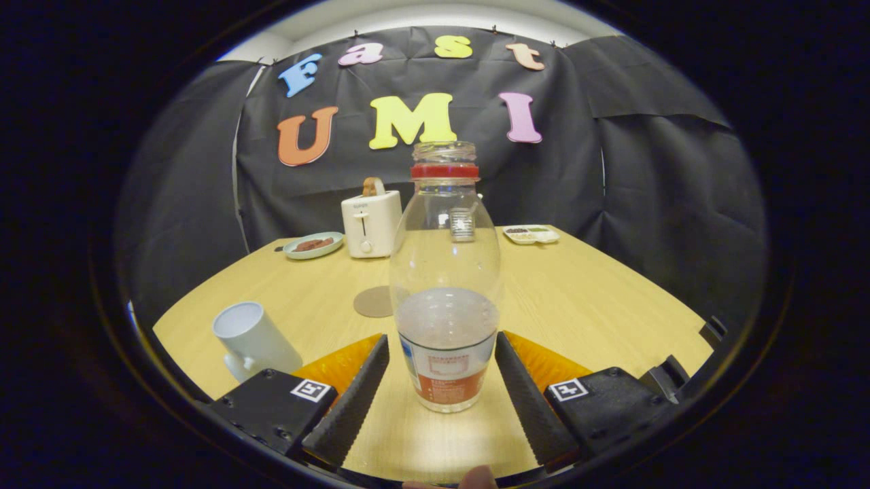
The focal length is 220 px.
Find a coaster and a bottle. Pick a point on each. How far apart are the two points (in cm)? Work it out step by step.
Coaster: pixel (372, 306), depth ≈ 32.1 cm
Bottle: pixel (445, 259), depth ≈ 10.2 cm
Difference across the image ≈ 14.1 cm
Depth difference = 32.1 - 10.2 = 21.9 cm
Distance = sqrt(difference across the image^2 + depth difference^2) = sqrt(14.1^2 + 21.9^2) = 26.0 cm
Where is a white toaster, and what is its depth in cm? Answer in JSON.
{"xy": [370, 212], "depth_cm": 48.4}
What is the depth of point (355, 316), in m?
0.300
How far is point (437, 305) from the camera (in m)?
0.105
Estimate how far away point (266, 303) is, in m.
0.329
